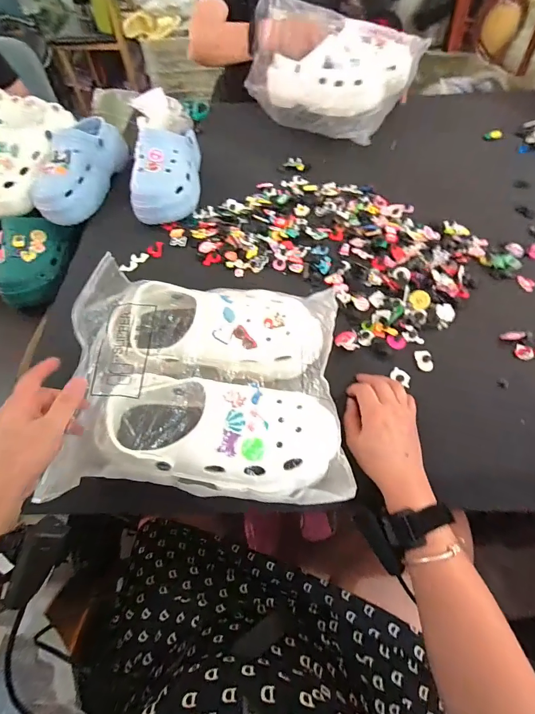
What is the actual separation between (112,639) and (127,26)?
107.77 inches

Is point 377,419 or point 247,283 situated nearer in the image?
point 377,419

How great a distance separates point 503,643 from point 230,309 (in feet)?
1.351

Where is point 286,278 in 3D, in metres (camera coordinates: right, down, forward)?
(0.032, -0.132, 0.608)

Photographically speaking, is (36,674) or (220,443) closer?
(220,443)

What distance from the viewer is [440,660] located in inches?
12.60

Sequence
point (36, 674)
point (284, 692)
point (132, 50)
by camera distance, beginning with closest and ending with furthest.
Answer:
1. point (284, 692)
2. point (36, 674)
3. point (132, 50)

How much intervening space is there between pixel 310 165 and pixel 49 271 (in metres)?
0.568

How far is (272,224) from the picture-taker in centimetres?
66.0

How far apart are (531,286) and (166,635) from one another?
73.5 centimetres

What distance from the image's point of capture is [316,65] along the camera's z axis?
71.6 cm

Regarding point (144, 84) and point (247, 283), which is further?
point (144, 84)

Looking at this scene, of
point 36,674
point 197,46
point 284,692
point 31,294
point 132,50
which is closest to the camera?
point 284,692

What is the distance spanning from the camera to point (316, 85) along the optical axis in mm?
726

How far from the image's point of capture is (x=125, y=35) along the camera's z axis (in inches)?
80.47

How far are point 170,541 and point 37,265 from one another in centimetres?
55.6

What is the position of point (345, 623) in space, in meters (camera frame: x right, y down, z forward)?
(0.106, 0.361, 0.492)

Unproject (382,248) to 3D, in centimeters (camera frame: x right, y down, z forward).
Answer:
(19.6, -18.6, 62.0)

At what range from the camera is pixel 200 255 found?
633 mm

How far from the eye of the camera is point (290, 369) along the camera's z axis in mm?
440

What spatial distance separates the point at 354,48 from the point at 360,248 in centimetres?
45.8

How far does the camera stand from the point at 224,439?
0.379 meters

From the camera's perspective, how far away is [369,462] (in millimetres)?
409
